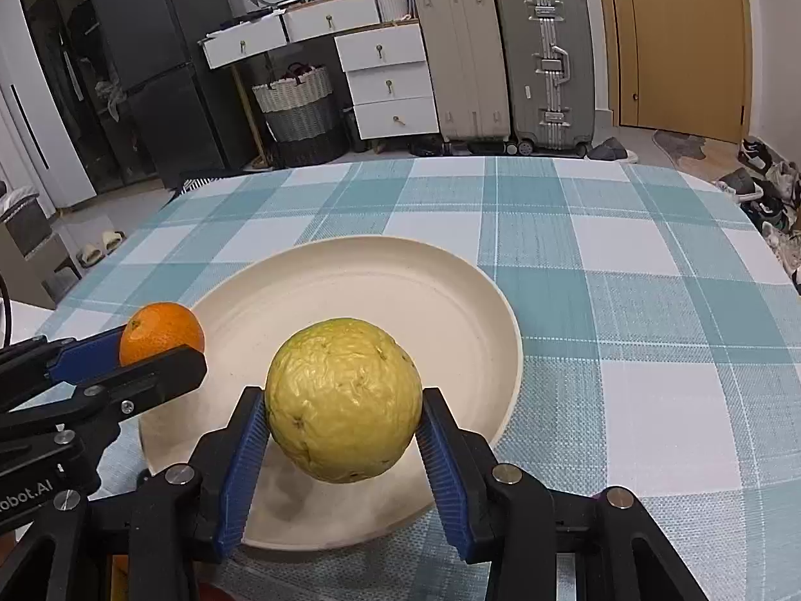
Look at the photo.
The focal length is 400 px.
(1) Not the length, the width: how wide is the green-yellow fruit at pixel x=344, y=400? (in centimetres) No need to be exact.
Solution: 5 centimetres
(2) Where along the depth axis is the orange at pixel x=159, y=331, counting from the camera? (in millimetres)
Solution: 183 millimetres
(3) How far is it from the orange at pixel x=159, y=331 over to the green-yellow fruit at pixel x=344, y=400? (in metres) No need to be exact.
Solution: 0.12 metres
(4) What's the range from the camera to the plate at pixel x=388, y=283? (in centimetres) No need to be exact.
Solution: 26 centimetres
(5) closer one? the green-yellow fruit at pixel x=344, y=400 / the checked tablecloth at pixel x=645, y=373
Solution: the green-yellow fruit
